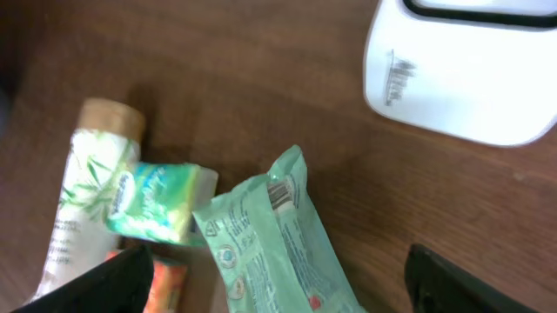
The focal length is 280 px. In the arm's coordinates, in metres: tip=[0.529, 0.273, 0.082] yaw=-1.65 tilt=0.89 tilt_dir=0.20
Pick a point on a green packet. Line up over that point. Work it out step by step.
Green packet: pixel (259, 224)
Going straight down, the gripper lands at: (303, 264)
Error right in the picture ≈ -0.021 m
Error up in the picture ≈ 0.019 m
Picture right, in the arm's axes = (cos(yaw), sin(yaw)) = (cos(-1.65), sin(-1.65)) = (-0.079, -0.997)
Picture up, in the arm's axes = (-sin(yaw), cos(yaw)) = (0.997, -0.079)
Move = error right * picture right + error up * picture up = -0.021 * (-0.079, -0.997) + 0.019 * (0.997, -0.079) = (0.021, 0.019) m
New position = tip + move = (0.529, 0.273) + (0.021, 0.019) = (0.550, 0.292) m
Distance to move = sqrt(0.021^2 + 0.019^2) = 0.028 m
Lined up before moving (within 0.02 m)? 0.028 >= 0.02, so no
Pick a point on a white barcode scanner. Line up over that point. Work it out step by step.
White barcode scanner: pixel (461, 55)
Going straight down, the gripper lands at: (303, 264)
Error right in the picture ≈ 0.080 m
Error up in the picture ≈ 0.087 m
Picture right, in the arm's axes = (cos(yaw), sin(yaw)) = (cos(-1.65), sin(-1.65)) = (-0.079, -0.997)
Picture up, in the arm's axes = (-sin(yaw), cos(yaw)) = (0.997, -0.079)
Move = error right * picture right + error up * picture up = 0.080 * (-0.079, -0.997) + 0.087 * (0.997, -0.079) = (0.080, -0.087) m
New position = tip + move = (0.529, 0.273) + (0.080, -0.087) = (0.609, 0.186) m
Distance to move = sqrt(0.080^2 + (-0.087)^2) = 0.118 m
Lined up before moving (within 0.02 m)? 0.118 >= 0.02, so no
